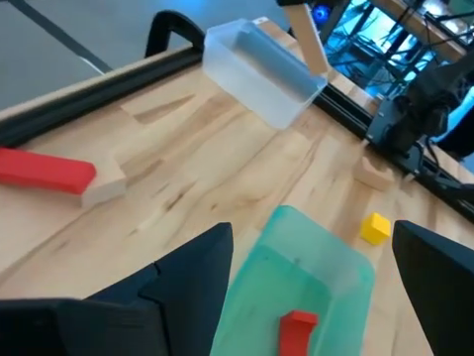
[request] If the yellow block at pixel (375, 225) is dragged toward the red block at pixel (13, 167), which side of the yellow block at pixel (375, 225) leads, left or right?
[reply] Left.
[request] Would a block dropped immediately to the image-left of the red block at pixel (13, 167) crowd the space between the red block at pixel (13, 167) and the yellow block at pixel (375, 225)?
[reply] No.
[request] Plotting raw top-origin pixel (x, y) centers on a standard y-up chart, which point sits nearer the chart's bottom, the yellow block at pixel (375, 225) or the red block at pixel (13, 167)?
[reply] The red block.
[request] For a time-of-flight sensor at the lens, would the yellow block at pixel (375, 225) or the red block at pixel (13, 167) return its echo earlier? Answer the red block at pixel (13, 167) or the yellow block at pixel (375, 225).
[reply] The red block.
